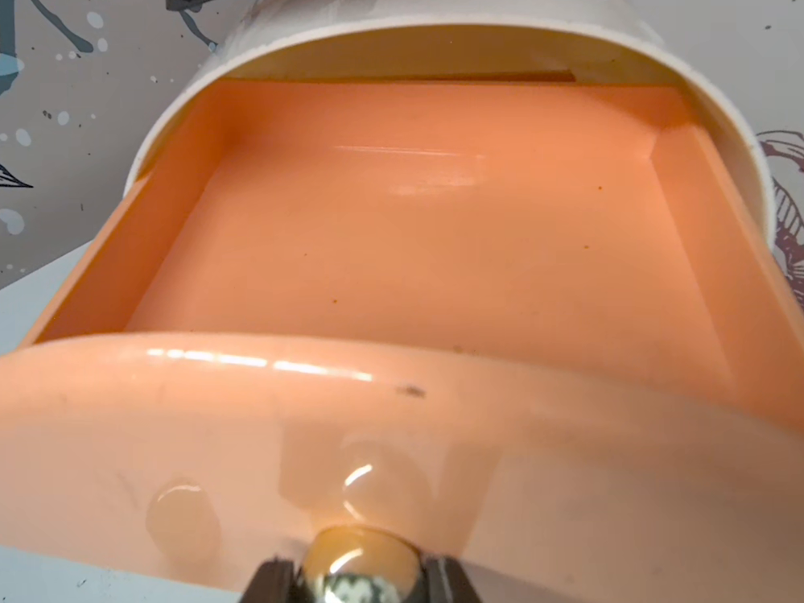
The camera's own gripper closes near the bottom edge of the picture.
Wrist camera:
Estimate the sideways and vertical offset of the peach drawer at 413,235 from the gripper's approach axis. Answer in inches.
right: 0.7 in / up: 0.8 in
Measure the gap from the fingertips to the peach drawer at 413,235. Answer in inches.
4.1 in
